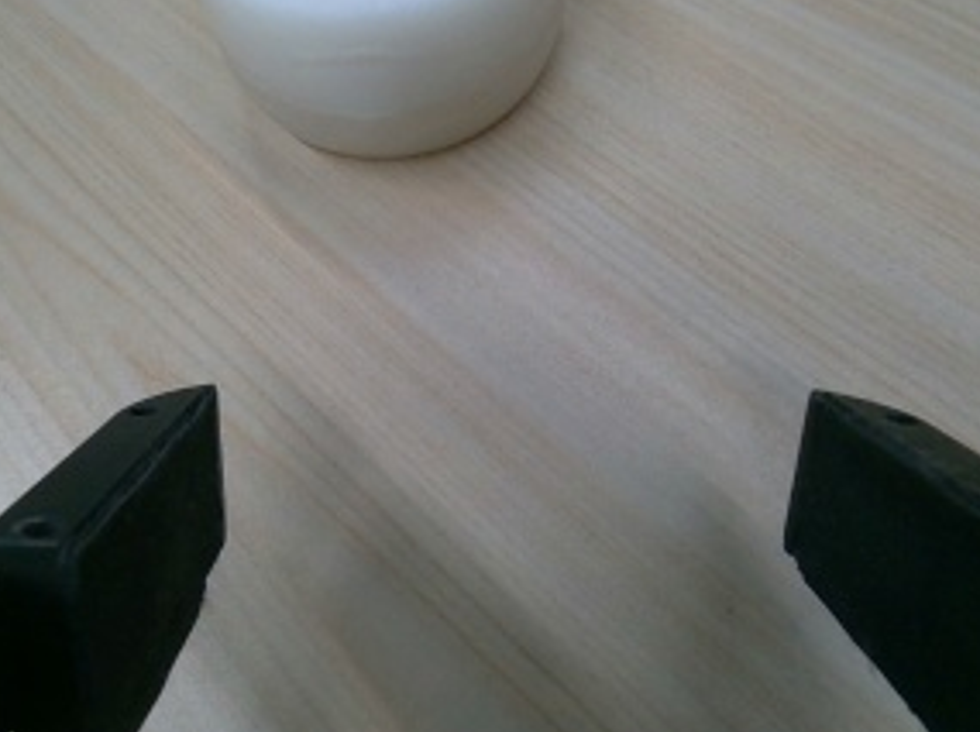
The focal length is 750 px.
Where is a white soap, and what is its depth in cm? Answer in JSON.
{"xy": [386, 53], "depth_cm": 11.4}
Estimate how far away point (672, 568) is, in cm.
11.5
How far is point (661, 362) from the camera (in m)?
0.126
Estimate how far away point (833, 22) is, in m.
0.145
